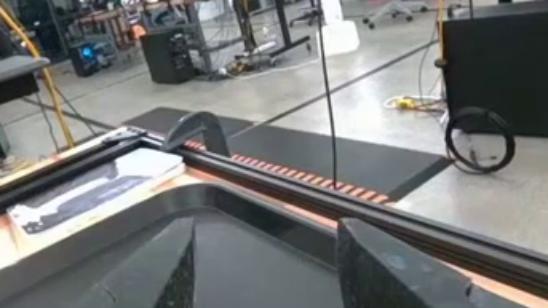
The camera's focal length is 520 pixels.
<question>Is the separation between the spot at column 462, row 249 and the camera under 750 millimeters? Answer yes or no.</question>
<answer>yes</answer>
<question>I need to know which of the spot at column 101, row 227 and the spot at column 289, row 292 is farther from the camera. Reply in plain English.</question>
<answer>The spot at column 101, row 227 lies farther out.</answer>
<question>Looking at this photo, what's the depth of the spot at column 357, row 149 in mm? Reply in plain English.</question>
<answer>It's about 2627 millimeters away.</answer>
